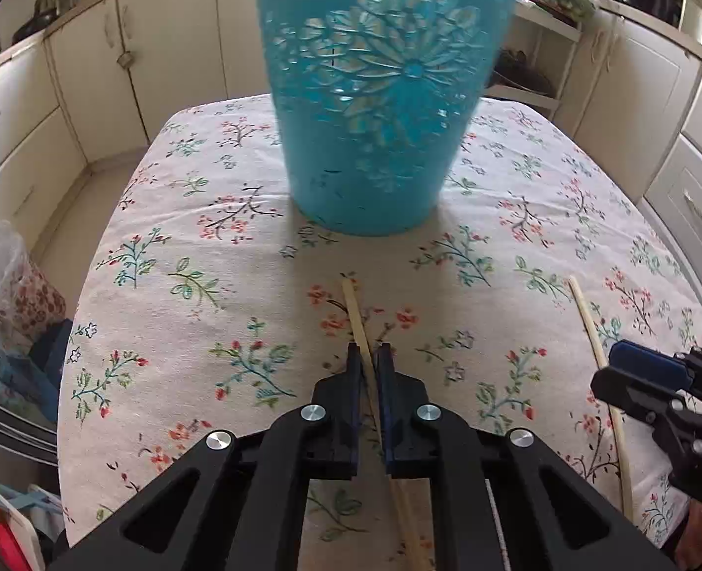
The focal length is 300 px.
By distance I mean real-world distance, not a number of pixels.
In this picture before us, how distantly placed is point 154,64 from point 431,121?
112.6 centimetres

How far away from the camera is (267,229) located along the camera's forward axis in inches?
6.91

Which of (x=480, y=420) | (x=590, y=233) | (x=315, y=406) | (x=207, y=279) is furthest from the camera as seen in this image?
(x=590, y=233)

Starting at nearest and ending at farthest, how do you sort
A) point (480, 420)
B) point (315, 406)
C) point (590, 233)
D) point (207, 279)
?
point (315, 406) → point (480, 420) → point (207, 279) → point (590, 233)

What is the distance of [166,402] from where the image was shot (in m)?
0.112

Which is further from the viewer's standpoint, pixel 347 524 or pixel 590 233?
pixel 590 233

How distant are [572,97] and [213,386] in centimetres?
114.3

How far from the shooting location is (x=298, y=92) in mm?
109

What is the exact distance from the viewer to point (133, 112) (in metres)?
0.783

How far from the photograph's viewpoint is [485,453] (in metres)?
0.069

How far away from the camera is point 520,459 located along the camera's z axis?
0.057m

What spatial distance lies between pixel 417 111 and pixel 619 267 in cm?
20.2

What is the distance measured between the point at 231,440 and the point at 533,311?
158 mm

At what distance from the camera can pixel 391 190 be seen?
0.147 m

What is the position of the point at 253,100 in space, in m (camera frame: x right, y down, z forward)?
(-0.112, -0.206, 0.284)

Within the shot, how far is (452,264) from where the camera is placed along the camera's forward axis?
16.7 centimetres

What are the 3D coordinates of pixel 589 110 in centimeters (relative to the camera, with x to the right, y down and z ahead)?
(73.0, -53.5, 59.8)

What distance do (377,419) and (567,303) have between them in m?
0.135

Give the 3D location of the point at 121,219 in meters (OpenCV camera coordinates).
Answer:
(-0.171, -0.047, 0.175)

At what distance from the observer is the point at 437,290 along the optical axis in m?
0.156

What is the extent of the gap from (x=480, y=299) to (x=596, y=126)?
3.076ft

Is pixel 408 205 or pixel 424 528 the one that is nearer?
pixel 424 528

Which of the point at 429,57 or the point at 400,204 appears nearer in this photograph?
the point at 429,57
